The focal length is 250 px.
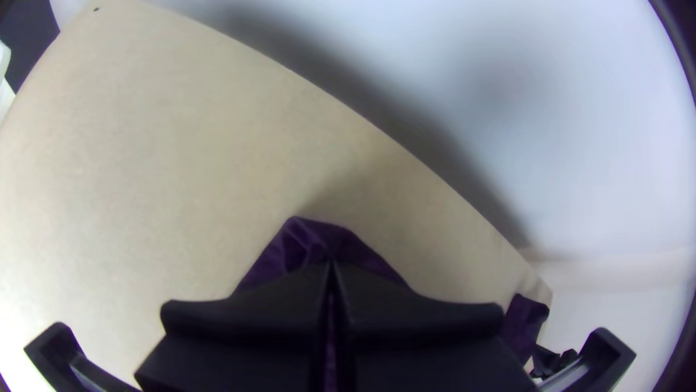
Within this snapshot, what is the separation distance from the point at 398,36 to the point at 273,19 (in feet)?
0.677

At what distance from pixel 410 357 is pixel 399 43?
15.19 inches

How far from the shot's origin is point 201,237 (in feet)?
0.468

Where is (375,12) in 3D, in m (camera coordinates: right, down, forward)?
(0.062, -0.261, 0.272)

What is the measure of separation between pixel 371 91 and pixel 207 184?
0.372 m

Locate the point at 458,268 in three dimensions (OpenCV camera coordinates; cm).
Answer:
(15.0, 7.9, 25.9)

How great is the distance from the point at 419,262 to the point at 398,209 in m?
0.058

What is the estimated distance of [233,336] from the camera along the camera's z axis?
3.7 centimetres

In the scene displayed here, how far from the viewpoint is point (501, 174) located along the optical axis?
47.9 centimetres

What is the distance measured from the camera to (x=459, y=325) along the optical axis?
0.036m

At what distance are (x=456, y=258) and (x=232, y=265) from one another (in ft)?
0.778

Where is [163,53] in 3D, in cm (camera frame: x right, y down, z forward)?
(-13.0, -11.5, 13.7)

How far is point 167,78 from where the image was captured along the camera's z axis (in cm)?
13.9

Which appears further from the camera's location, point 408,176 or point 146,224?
point 408,176

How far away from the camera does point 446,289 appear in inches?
9.66

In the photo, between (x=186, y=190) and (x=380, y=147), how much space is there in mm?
165

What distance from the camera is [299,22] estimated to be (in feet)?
1.070

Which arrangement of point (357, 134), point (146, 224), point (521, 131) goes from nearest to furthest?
point (146, 224) < point (357, 134) < point (521, 131)

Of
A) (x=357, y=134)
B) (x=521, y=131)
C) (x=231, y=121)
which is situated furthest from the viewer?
(x=521, y=131)

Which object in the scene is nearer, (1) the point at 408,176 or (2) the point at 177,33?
(2) the point at 177,33

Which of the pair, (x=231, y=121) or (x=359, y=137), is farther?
(x=359, y=137)

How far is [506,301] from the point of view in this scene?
329 millimetres

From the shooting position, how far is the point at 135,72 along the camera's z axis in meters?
0.126
